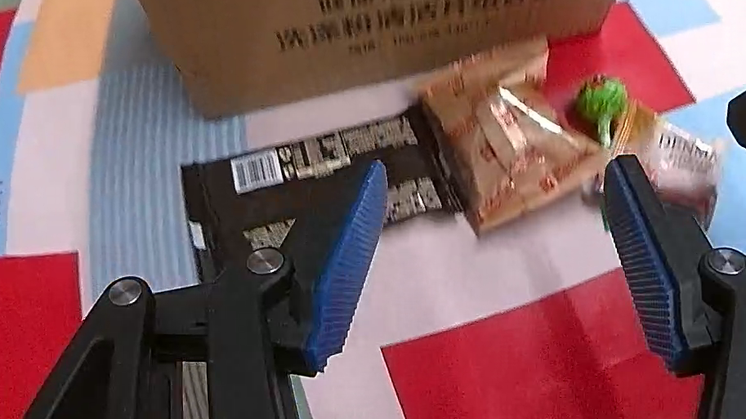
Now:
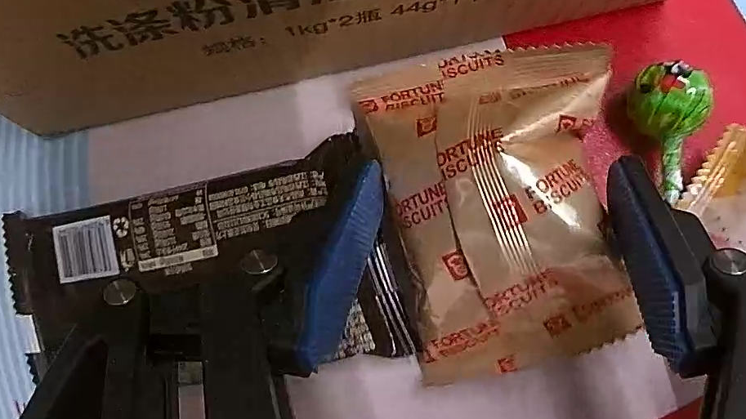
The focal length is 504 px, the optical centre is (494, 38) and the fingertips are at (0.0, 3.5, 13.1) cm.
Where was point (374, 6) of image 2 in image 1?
[437, 26]
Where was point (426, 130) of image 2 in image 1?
[459, 93]
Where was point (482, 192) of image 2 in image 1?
[495, 113]
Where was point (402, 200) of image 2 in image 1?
[453, 127]
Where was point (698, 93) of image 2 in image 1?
[613, 90]
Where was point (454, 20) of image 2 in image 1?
[476, 34]
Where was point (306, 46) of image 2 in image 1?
[400, 50]
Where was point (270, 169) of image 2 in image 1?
[379, 119]
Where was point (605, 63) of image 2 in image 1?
[545, 49]
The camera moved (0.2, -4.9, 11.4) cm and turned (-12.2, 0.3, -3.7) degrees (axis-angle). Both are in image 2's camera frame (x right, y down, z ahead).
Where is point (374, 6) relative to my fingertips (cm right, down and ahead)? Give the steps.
Same point in image 1: (437, 26)
Lens distortion: small
Without the rotation = (437, 26) rotated by (12.2, -0.3, 3.7) degrees = (437, -87)
Parallax in y = -87 - 6 = -93 px
Pixels from centre = -87 - 38 = -125 px
Depth = (focal length · move down - pixels from centre · move ahead) / parallax = (504 · (-4.9) - (-125) · 11.4) / (-93) = (-2469.6 - (-1425)) / (-93) = -1044.6 / (-93) = 11.2 cm
Right of the camera = (x - centre x) · depth / focal length = (374 - 494) · 11.2 / 504 = -2.7 cm
Down from the camera = (y - centre y) · depth / focal length = (6 - 38) · 11.2 / 504 = -0.7 cm
Offset = (right, down, depth) - fingertips = (-2.7, -0.7, 11.2) - (0.0, 3.5, 13.1) = (-2.7, -4.2, -1.9) cm
Between the fingers? no
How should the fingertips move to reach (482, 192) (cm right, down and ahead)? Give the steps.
Same point in image 1: (495, 113)
Lens distortion: small
Without the rotation = (495, 113) rotated by (12.2, -0.3, 3.7) degrees = (491, 5)
Parallax in y = 5 - 192 = -187 px
Pixels from centre = 5 - 38 = -33 px
Depth = (focal length · move down - pixels from centre · move ahead) / parallax = (504 · (-4.9) - (-33) · 11.4) / (-187) = (-2469.6 - (-376.2)) / (-187) = -2093.4 / (-187) = 11.2 cm
Right of the camera = (x - centre x) · depth / focal length = (482 - 494) · 11.2 / 504 = -0.3 cm
Down from the camera = (y - centre y) · depth / focal length = (192 - 38) · 11.2 / 504 = 3.4 cm
Offset = (right, down, depth) - fingertips = (-0.3, 3.4, 11.2) - (0.0, 3.5, 13.1) = (-0.3, -0.1, -1.9) cm
Between the fingers? yes
